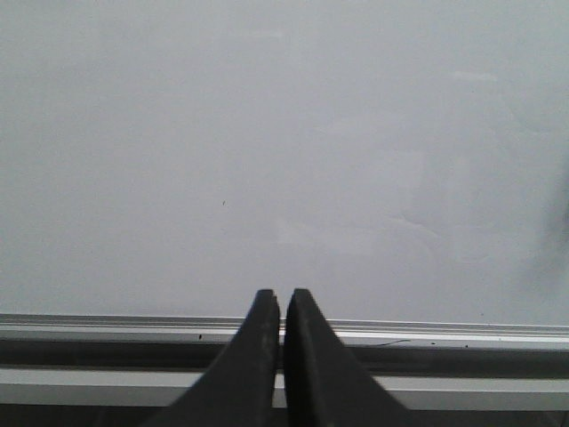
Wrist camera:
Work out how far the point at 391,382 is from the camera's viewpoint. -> 33.4 cm.
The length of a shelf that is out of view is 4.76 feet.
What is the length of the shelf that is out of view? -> 4.76 feet
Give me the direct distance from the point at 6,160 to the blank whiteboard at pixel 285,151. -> 16.8 cm.
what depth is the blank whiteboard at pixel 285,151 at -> 27.0 cm.
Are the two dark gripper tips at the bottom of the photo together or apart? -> Together
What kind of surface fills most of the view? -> A smooth, pale whitish-grey panel
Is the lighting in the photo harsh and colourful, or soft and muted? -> Soft and muted
